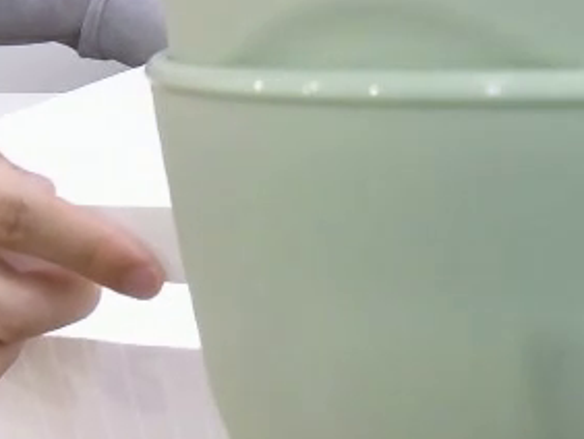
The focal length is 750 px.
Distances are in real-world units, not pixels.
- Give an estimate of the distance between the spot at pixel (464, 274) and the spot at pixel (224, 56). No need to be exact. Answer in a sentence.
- The 3D distance between the spot at pixel (464, 274) and the spot at pixel (224, 56) comes to 3 centimetres.
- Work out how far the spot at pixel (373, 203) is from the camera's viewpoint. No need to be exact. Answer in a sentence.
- The spot at pixel (373, 203) is at a depth of 6 centimetres.
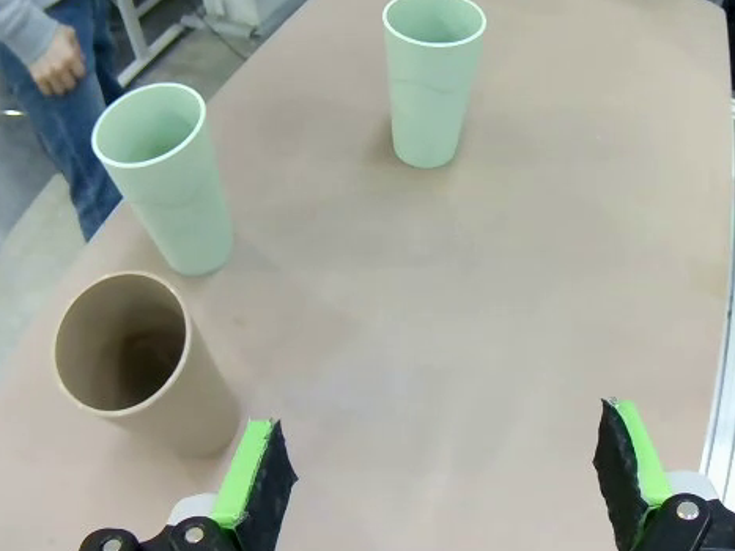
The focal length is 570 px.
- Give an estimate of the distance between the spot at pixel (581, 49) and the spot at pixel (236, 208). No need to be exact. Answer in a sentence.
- The 3D distance between the spot at pixel (581, 49) and the spot at pixel (236, 208) comes to 50 centimetres.
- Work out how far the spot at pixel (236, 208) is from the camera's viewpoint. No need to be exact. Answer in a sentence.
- The spot at pixel (236, 208) is at a depth of 55 centimetres.
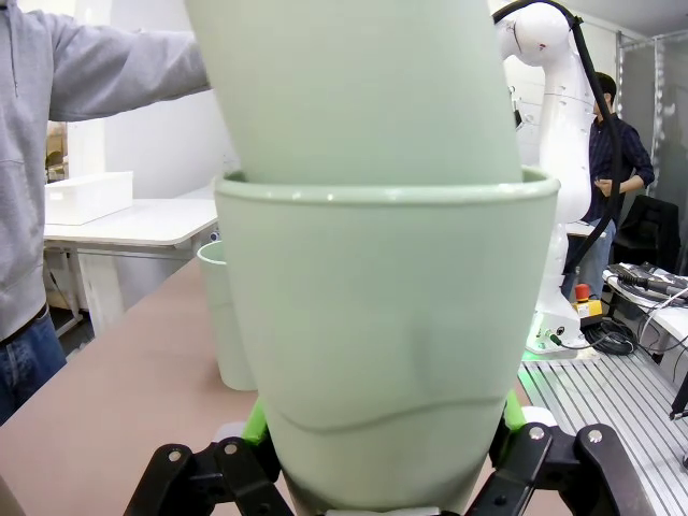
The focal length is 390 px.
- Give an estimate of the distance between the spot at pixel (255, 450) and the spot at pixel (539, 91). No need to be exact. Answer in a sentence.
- The 3D distance between the spot at pixel (255, 450) and the spot at pixel (539, 91) comes to 382 centimetres.
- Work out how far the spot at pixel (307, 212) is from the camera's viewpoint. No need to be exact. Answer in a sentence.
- The spot at pixel (307, 212) is at a depth of 6 centimetres.
